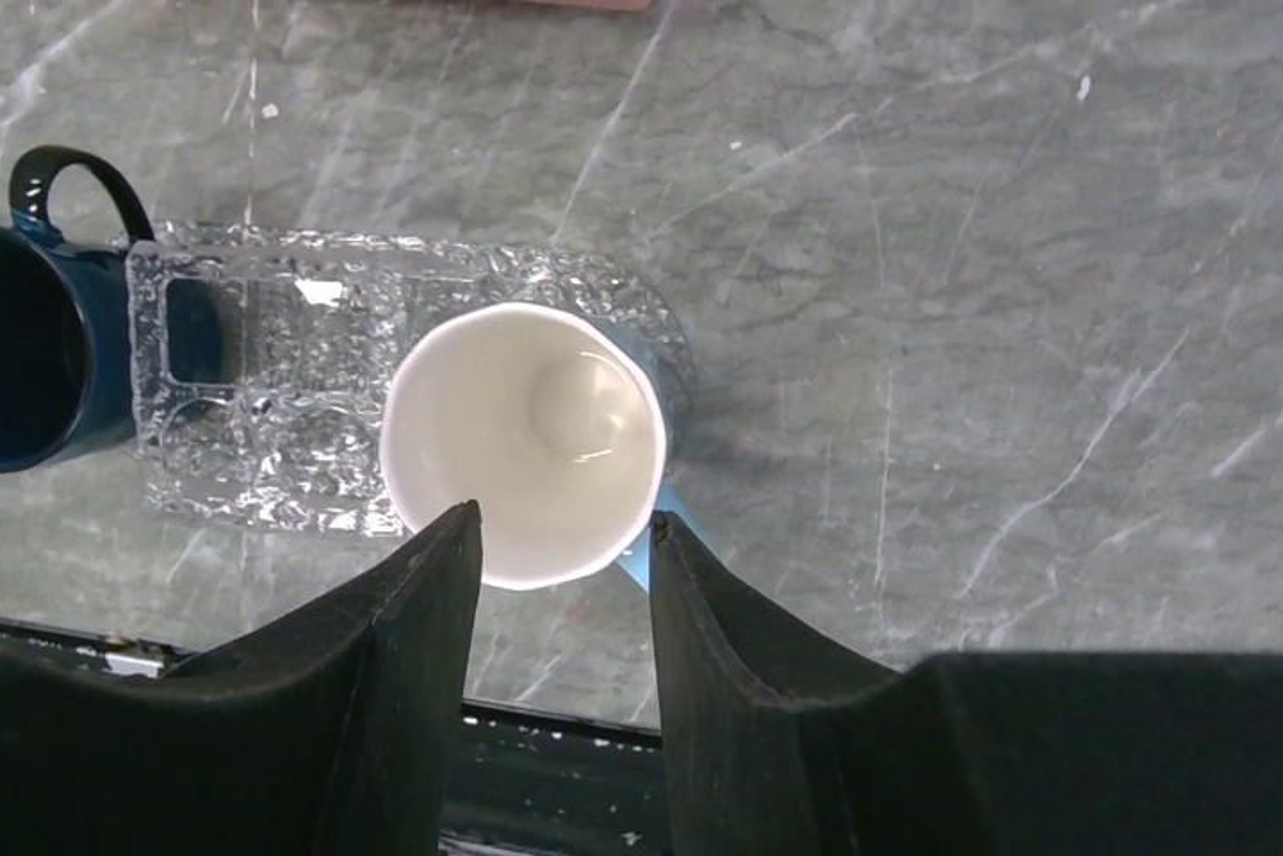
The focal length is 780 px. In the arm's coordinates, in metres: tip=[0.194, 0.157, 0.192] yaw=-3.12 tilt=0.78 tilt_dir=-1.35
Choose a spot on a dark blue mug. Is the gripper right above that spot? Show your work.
Dark blue mug: pixel (0, 307)
Where the gripper would land: (660, 422)
Error right in the picture: about -0.266 m
Error up in the picture: about 0.048 m
Picture right, in the arm's axes = (cos(yaw), sin(yaw)) = (cos(-3.12), sin(-3.12)) = (-1.000, -0.022)
Picture up, in the arm's axes = (-sin(yaw), cos(yaw)) = (0.022, -1.000)
Move = error right * picture right + error up * picture up = -0.266 * (-1.000, -0.022) + 0.048 * (0.022, -1.000) = (0.267, -0.042) m
Goal = tip + move = (0.194, 0.157) + (0.267, -0.042) = (0.461, 0.115) m
Length of the move = sqrt(0.267^2 + (-0.042)^2) = 0.270 m
Lined up (within 0.02 m)? 0.270 >= 0.02, so no
